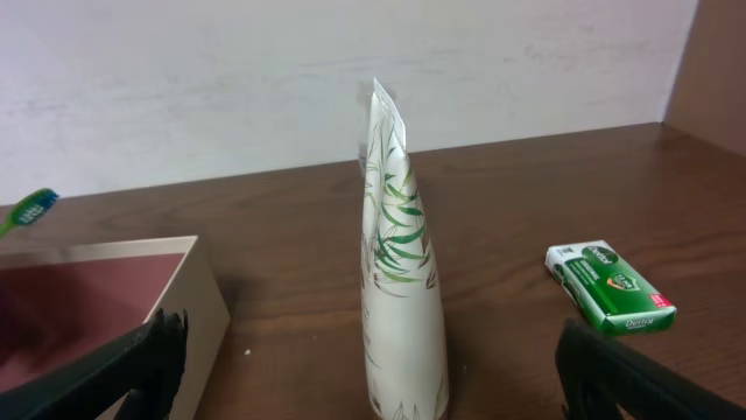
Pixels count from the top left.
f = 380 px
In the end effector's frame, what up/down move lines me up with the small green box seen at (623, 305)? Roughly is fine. down: 11 centimeters
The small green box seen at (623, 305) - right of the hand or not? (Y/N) Y
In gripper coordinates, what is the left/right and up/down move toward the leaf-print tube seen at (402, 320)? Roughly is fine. right: 2 centimeters; down: 5 centimeters
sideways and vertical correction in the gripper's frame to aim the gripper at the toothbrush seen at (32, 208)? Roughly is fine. left: 23 centimeters; down: 3 centimeters
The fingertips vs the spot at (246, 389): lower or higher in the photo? higher
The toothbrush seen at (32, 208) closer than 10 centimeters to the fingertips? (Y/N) N
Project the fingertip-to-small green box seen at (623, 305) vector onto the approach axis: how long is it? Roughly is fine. roughly 15 centimeters
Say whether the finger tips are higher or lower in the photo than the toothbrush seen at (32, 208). lower
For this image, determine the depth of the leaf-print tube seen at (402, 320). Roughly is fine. roughly 18 centimeters
